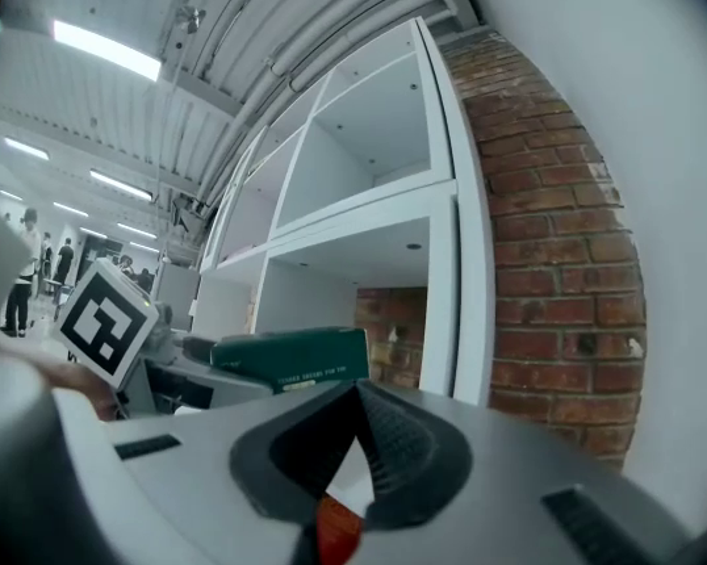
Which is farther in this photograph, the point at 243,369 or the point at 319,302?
the point at 319,302

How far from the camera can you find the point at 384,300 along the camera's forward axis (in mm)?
505

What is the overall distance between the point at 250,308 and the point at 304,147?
0.845 m

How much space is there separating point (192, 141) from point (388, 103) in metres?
2.873

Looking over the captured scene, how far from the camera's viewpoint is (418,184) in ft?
0.497

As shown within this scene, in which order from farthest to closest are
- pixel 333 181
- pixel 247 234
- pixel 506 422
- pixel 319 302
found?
pixel 247 234
pixel 333 181
pixel 319 302
pixel 506 422

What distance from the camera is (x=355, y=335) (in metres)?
0.209

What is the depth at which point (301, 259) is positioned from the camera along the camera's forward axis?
0.288 m

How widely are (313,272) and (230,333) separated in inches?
29.11

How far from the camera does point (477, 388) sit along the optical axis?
9.6cm

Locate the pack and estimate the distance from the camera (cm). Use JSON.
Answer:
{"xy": [293, 356], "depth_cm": 17.8}

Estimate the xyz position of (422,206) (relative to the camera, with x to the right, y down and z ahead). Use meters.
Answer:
(0.053, -0.058, 0.142)

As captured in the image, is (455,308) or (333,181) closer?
(455,308)

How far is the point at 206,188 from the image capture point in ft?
7.123

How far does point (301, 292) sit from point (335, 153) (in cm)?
33.3

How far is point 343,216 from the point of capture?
0.203m

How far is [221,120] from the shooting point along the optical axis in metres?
1.509

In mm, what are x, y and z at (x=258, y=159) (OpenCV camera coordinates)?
(-380, -492, 675)
